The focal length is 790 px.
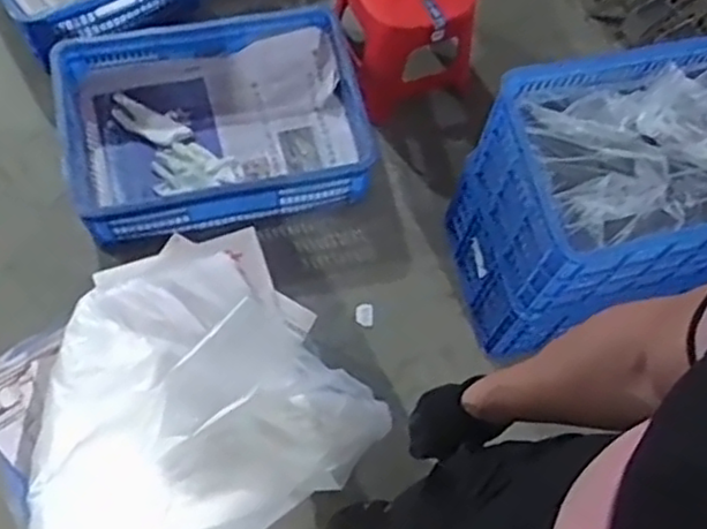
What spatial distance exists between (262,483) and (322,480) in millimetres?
102

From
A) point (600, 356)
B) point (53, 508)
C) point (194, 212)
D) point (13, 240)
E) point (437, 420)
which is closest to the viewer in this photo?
point (600, 356)

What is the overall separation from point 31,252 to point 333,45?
80.8 cm

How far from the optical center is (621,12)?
186.6 centimetres

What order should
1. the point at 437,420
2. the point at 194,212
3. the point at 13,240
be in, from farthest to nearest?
the point at 13,240
the point at 194,212
the point at 437,420

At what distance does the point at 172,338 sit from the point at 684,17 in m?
1.343

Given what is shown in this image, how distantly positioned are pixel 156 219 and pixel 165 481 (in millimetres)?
594

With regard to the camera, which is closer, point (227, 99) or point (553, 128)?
point (553, 128)

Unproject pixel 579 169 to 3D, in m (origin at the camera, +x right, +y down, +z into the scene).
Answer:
(0.356, -0.149, 1.230)

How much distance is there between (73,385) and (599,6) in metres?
1.495

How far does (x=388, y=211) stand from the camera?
1.680m

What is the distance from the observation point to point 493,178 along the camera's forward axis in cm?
136.3

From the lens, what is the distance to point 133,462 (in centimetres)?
116.9

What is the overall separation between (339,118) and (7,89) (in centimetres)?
78.3

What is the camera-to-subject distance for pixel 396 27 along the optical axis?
1591 millimetres

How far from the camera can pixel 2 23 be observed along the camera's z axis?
189.4 cm

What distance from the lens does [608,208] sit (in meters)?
1.184

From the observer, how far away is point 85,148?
5.653 feet

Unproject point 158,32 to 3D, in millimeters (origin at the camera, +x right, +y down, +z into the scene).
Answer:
(-409, -487, 1689)

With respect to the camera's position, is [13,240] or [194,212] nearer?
[194,212]

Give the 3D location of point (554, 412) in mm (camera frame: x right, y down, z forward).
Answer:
(167, 123, 646)

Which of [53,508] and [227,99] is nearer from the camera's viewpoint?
[53,508]

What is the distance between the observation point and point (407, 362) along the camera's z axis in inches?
62.21
